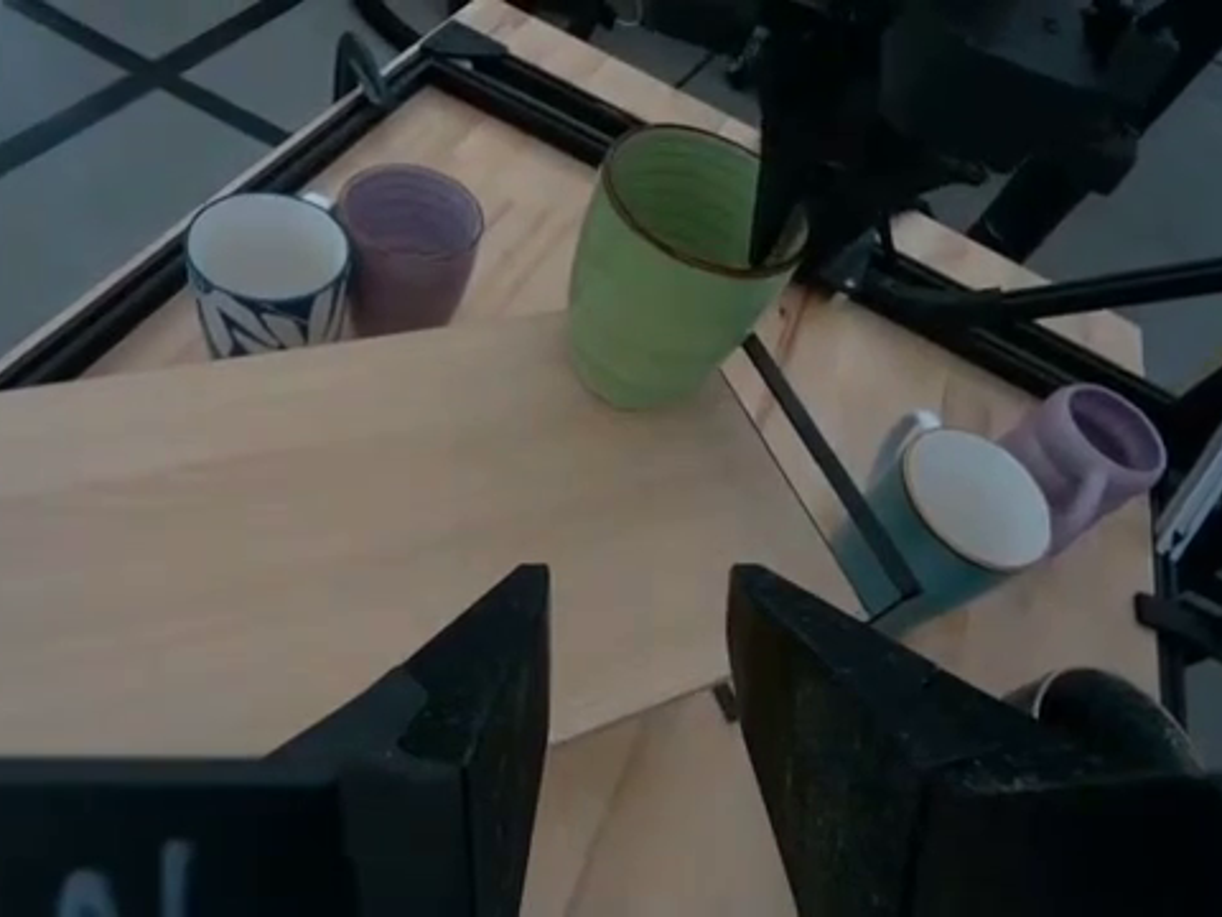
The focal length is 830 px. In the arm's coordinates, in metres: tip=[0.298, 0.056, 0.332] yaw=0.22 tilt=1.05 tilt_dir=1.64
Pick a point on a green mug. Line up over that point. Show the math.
Green mug: pixel (670, 294)
Going straight down, the gripper lands at: (451, 902)
Gap right in the image ~ 0.051 m
Gap up in the image ~ 0.195 m
Image right, in the arm's axes = (cos(yaw), sin(yaw)) = (cos(0.22), sin(0.22)) = (0.976, 0.218)
Image up, in the arm's axes = (-sin(yaw), cos(yaw)) = (-0.218, 0.976)
Move = gap right * image right + gap up * image up = 0.051 * (0.976, 0.218) + 0.195 * (-0.218, 0.976) = (0.007, 0.201) m
Target = tip + move = (0.298, 0.056) + (0.007, 0.201) = (0.305, 0.257) m
Length of the move = sqrt(0.007**2 + 0.201**2) = 0.201 m
Already lined up (within 0.02 m)? 0.201 >= 0.02, so no
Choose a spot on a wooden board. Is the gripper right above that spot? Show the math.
Wooden board: pixel (118, 564)
Going straight down, the gripper lands at: (451, 902)
Gap right in the image ~ -0.128 m
Gap up in the image ~ 0.098 m
Image right, in the arm's axes = (cos(yaw), sin(yaw)) = (cos(0.22), sin(0.22)) = (0.976, 0.218)
Image up, in the arm's axes = (-sin(yaw), cos(yaw)) = (-0.218, 0.976)
Move = gap right * image right + gap up * image up = -0.128 * (0.976, 0.218) + 0.098 * (-0.218, 0.976) = (-0.146, 0.068) m
Target = tip + move = (0.298, 0.056) + (-0.146, 0.068) = (0.152, 0.124) m
Length of the move = sqrt((-0.146)**2 + 0.068**2) = 0.161 m
Lined up (within 0.02 m)? 0.161 >= 0.02, so no
